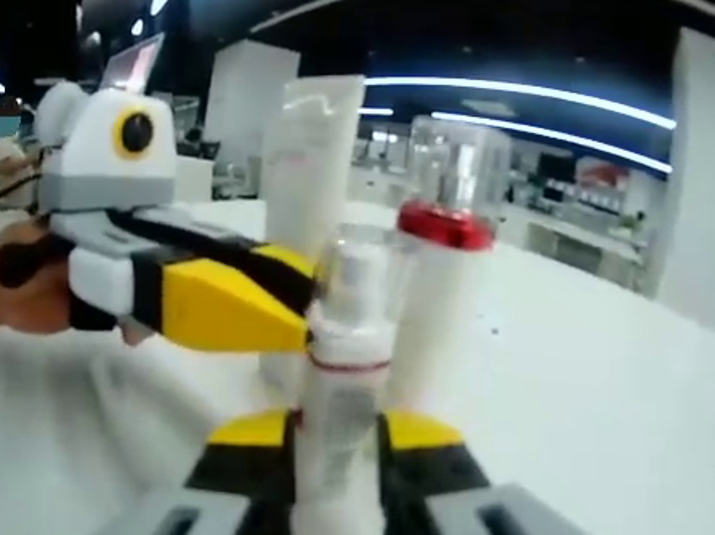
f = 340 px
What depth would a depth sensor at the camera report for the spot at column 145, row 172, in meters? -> 0.15 metres
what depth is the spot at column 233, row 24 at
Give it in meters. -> 3.54 metres
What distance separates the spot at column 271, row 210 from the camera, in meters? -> 0.19 metres
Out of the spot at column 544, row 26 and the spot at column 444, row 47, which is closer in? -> the spot at column 544, row 26
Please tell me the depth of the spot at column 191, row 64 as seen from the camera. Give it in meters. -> 4.27 metres
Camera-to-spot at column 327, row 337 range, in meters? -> 0.10 metres
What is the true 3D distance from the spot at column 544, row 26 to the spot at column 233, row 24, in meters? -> 3.91 metres
